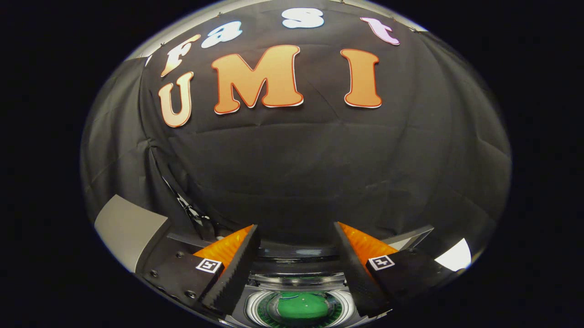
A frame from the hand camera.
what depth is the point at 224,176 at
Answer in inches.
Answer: I'd say 29.4 inches.
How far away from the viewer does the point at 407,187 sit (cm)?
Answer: The depth is 66.1 centimetres.
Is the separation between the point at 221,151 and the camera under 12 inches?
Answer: No.
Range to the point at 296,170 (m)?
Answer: Looks like 0.658 metres.
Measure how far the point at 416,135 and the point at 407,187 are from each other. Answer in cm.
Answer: Straight line: 33.9 centimetres.
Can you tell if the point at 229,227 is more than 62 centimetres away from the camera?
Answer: Yes.
